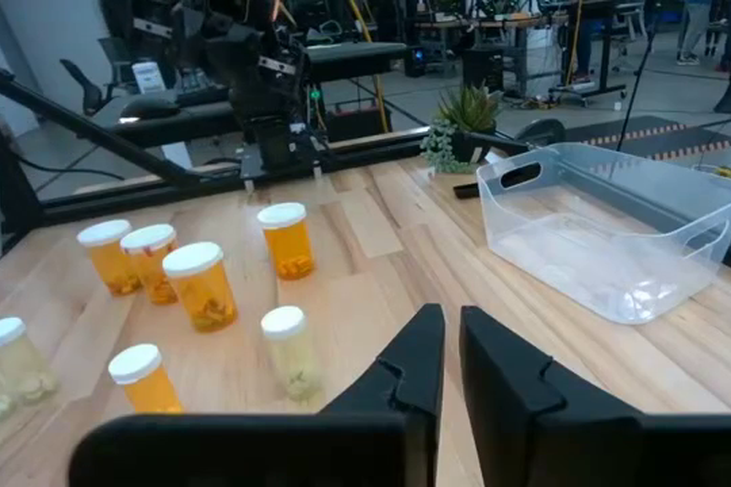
If the white cap at <136, 363> should be pushed toward the small pale bottle at <289, 344>, do the fingers go on its right or left side in the camera image?
left
Someone told to hand over the right one of the white cap at <136, 363> and the small pale bottle at <289, 344>, as seen in this photo, gives the white cap at <136, 363>. Was that wrong?
yes
